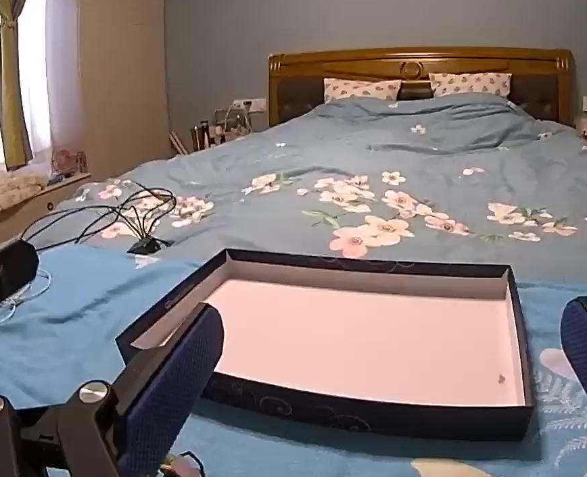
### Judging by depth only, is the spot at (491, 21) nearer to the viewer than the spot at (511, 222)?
no

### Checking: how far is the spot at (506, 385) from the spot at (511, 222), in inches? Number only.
24.0

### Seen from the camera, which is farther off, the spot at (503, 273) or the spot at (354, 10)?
spot at (354, 10)

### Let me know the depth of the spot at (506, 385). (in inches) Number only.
9.8

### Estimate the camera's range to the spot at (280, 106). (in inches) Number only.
98.2

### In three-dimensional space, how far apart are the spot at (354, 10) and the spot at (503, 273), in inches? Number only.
90.7

